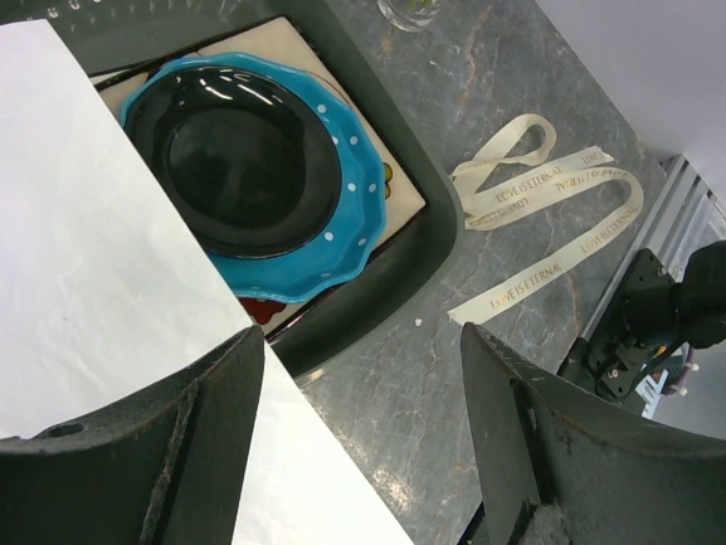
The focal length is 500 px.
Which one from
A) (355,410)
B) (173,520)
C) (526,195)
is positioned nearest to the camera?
(173,520)

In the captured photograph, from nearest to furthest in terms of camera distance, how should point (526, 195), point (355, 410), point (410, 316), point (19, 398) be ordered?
1. point (19, 398)
2. point (355, 410)
3. point (410, 316)
4. point (526, 195)

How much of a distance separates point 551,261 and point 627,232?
147mm

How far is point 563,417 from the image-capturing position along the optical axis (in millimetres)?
79

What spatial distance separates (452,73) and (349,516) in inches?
17.87

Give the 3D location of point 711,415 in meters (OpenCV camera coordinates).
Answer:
(0.427, 0.176, 0.592)

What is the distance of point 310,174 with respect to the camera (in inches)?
14.41

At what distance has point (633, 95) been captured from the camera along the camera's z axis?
0.70 metres

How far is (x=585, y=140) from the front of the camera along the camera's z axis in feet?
2.04

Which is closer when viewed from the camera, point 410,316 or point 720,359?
point 410,316

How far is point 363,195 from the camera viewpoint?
1.302 feet

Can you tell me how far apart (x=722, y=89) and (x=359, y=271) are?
1.941 feet

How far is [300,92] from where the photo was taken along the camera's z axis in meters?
0.40

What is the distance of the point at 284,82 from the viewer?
390 mm

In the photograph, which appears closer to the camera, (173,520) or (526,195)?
(173,520)

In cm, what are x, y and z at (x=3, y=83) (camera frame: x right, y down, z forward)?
(-20.9, -11.0, 28.6)

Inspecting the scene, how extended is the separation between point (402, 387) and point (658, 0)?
0.58 metres

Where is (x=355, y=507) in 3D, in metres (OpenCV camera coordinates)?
(-0.005, 0.166, 0.347)

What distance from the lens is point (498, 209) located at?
52.2 centimetres

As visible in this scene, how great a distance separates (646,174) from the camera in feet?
2.18

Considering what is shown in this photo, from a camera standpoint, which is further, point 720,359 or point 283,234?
point 720,359

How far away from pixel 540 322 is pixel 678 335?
139 mm

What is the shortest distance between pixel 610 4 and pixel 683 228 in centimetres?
31.4
